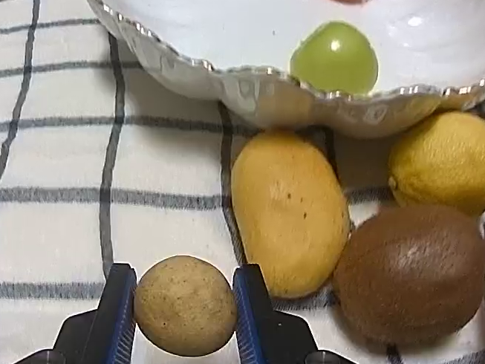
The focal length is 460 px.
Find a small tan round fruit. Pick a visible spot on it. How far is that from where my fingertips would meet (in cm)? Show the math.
Where the fingertips would meet: at (183, 281), depth ≈ 13.1 cm
Small tan round fruit: at (187, 312), depth ≈ 10.2 cm
Forward = object depth − fingertip depth = 10.2 − 13.1 = -2.9 cm
Right of the fingertips ≈ 0.1 cm
Down from the fingertips ≈ 0.0 cm
Total distance = √(forward² + right² + down²) = √((-2.9)² + 0.1² + 0.0²) = 2.9 cm
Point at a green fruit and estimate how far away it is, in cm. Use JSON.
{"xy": [336, 57], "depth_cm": 22.2}
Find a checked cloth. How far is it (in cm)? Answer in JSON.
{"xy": [13, 157], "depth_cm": 24.1}
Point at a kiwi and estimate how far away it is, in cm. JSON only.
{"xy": [410, 275], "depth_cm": 14.7}
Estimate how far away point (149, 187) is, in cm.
22.8
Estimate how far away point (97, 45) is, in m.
0.305
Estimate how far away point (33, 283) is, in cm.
19.3
